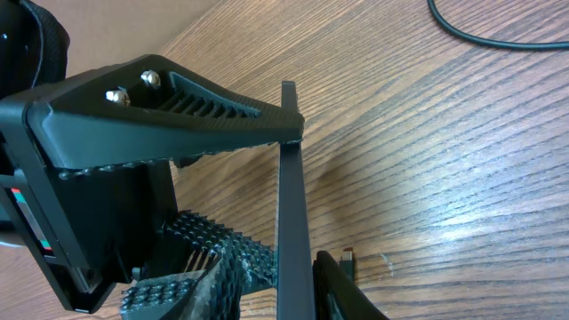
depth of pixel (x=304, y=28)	31.6 cm
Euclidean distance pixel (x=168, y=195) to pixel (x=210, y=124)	9.0 cm
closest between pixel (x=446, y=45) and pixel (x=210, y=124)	pixel (x=210, y=124)
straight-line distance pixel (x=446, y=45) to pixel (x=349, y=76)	7.9 cm
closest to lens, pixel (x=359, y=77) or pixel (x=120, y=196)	pixel (x=120, y=196)
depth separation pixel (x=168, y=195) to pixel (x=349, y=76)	9.5 cm
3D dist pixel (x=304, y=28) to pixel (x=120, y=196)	26.3 cm
